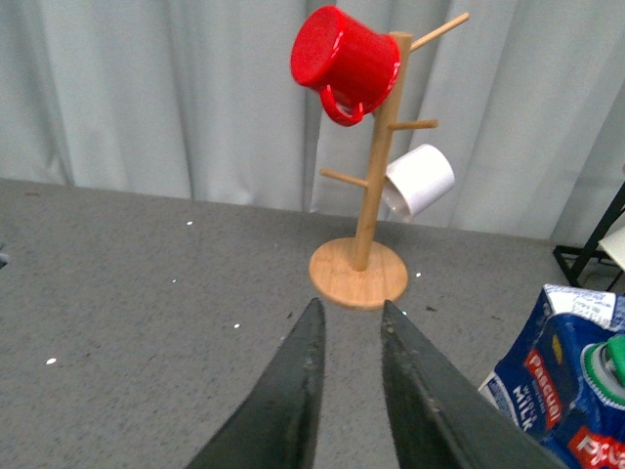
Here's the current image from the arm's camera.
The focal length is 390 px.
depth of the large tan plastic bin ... large tan plastic bin not found
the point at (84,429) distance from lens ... 337 mm
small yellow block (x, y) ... small yellow block not visible
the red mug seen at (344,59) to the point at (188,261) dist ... 334 mm
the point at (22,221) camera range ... 569 mm
